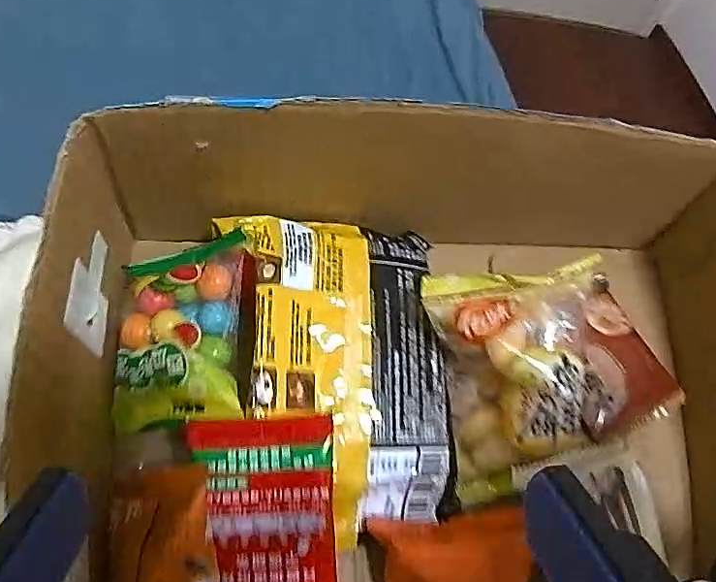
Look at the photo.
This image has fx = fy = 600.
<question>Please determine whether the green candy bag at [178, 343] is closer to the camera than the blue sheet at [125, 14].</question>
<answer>Yes</answer>
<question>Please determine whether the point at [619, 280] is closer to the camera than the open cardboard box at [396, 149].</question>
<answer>No</answer>
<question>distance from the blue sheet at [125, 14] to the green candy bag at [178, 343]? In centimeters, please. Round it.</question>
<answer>80 centimeters</answer>
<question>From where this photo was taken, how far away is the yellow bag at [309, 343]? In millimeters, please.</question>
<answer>256 millimeters</answer>
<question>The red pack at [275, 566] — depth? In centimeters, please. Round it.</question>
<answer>23 centimeters</answer>
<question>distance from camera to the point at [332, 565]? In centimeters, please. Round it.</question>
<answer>23 centimeters</answer>
